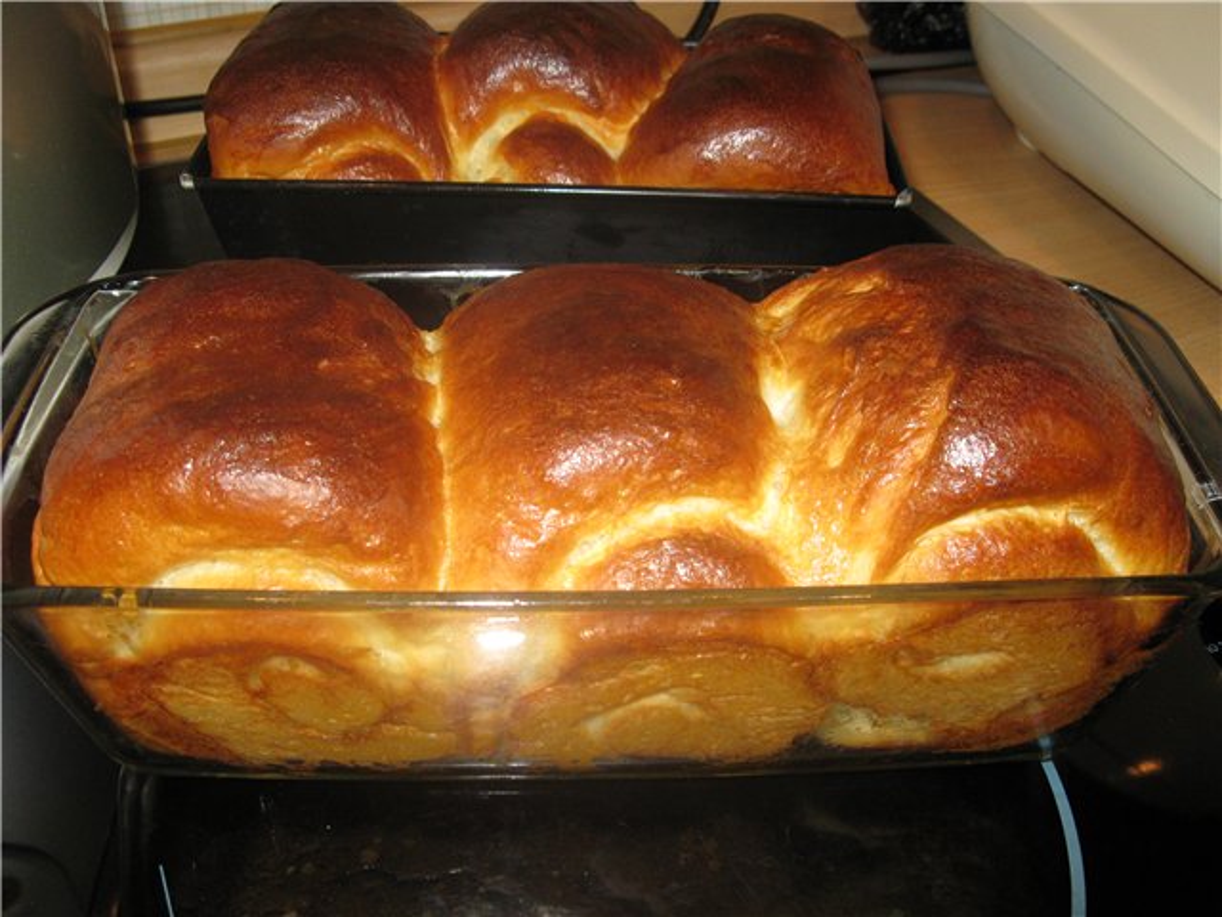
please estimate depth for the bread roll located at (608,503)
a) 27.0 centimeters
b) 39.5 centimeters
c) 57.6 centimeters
b) 39.5 centimeters
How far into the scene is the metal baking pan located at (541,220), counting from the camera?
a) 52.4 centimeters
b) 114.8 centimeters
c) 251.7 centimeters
a) 52.4 centimeters
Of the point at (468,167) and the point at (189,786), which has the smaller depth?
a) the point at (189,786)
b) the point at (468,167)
a) the point at (189,786)
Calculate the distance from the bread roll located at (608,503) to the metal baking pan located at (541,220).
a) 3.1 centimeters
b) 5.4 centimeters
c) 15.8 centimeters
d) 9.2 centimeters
c) 15.8 centimeters
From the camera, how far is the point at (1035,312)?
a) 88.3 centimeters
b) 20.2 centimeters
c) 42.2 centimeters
c) 42.2 centimeters
